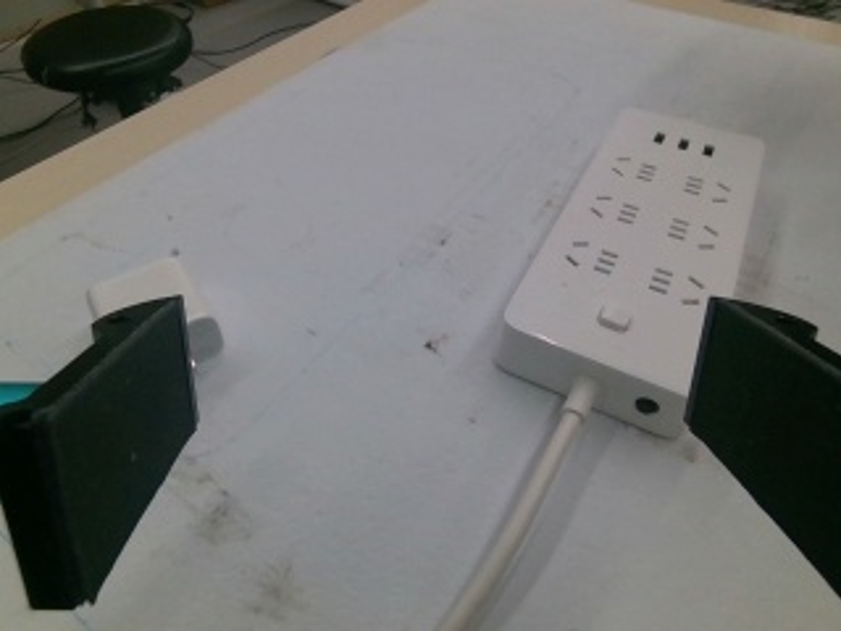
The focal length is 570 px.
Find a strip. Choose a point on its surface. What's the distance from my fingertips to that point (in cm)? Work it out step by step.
Where the fingertips would meet: pixel (438, 353), depth ≈ 11.4 cm
Strip: pixel (639, 251), depth ≈ 27.2 cm
Ahead = object depth − fingertip depth = 27.2 − 11.4 = 15.8 cm
Right of the fingertips ≈ 11.0 cm
Down from the fingertips ≈ -3.8 cm
Total distance = √(ahead² + right² + down²) = √(15.8² + 11.0² + (-3.8)²) = 19.6 cm
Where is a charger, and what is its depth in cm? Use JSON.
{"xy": [145, 282], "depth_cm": 27.0}
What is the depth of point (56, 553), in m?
0.065
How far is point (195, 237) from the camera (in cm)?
32.5
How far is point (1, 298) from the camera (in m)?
0.294
